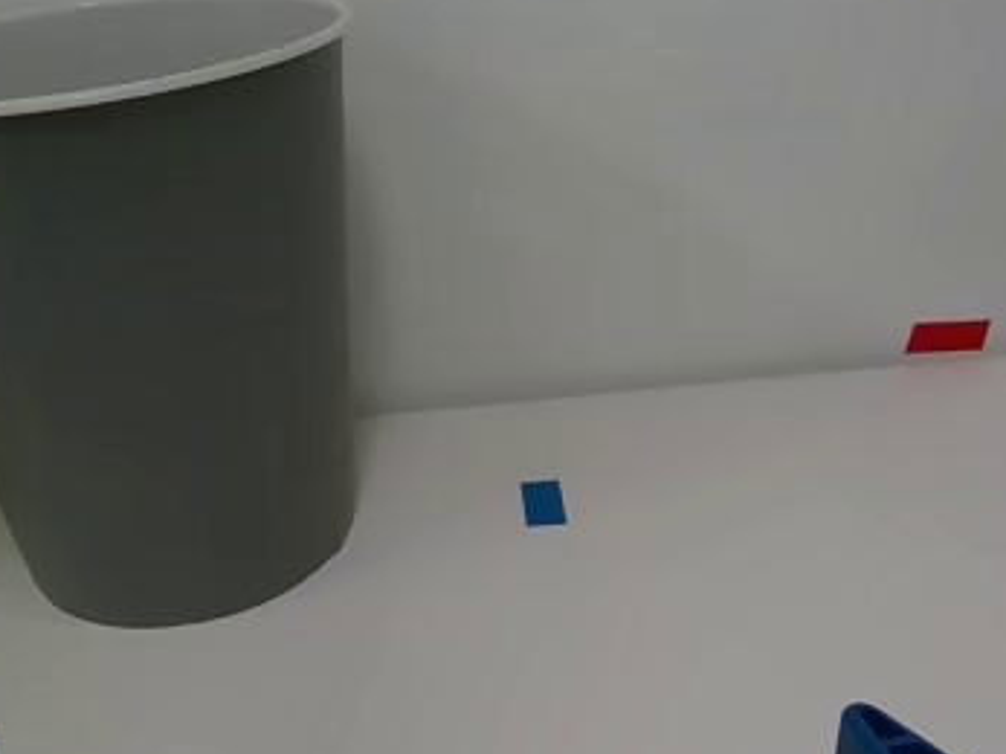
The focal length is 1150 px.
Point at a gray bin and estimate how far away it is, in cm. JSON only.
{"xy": [131, 320], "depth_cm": 42.5}
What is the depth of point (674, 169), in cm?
56.4
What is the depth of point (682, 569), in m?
0.481
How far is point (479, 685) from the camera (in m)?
0.440
